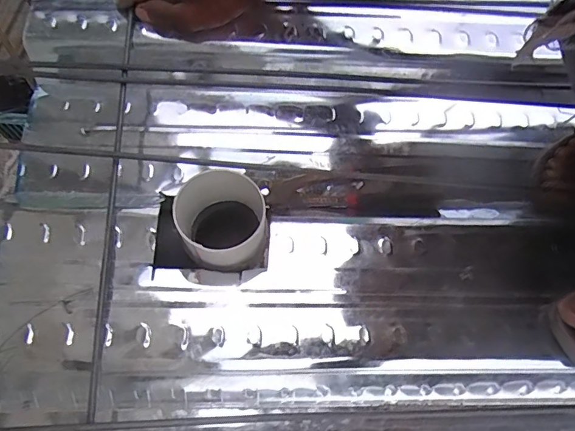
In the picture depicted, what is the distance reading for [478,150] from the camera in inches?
22.69

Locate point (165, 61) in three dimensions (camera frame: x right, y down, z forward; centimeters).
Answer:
(-14.1, -17.8, 52.4)

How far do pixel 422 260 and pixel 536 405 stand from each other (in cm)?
18.3

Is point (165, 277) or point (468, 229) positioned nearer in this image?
point (165, 277)

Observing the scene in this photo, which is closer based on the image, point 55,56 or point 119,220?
point 119,220

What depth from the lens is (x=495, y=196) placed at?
56.1cm

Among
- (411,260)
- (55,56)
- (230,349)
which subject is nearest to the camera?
(230,349)

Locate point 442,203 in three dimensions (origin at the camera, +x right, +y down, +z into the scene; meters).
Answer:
(0.190, -0.015, 0.558)

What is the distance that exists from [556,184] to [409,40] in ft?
0.81

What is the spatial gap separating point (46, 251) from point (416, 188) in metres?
0.41

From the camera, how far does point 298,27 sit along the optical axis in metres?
0.55

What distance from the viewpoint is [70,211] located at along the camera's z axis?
483 millimetres

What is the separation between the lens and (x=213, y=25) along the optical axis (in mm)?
533

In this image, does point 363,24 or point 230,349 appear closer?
point 230,349

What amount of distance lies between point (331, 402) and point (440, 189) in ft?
0.93

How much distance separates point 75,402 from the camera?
436mm

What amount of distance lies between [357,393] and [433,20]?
44.7cm

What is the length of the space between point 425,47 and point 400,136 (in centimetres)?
11.1

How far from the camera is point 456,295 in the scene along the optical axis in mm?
474

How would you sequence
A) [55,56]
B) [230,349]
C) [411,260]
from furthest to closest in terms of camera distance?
[55,56] → [411,260] → [230,349]

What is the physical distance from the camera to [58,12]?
53.7 centimetres

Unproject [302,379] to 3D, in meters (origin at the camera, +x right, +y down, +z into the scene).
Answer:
(0.014, 0.159, 0.441)

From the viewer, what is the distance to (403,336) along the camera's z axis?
44.7 cm
